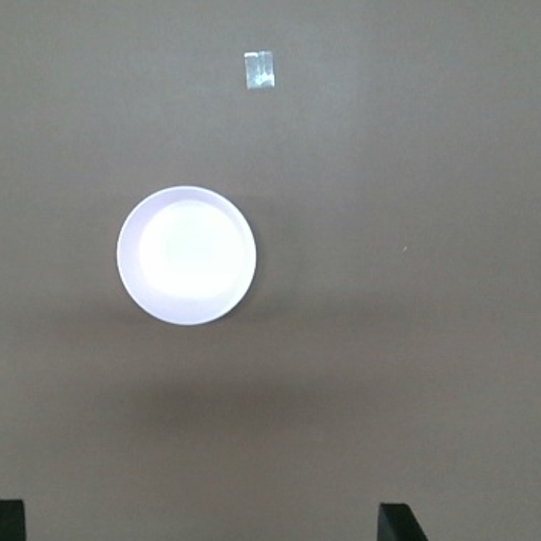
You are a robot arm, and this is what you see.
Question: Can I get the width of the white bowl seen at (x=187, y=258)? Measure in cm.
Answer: 12.5 centimetres

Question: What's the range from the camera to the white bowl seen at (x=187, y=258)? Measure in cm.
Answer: 55.7 centimetres

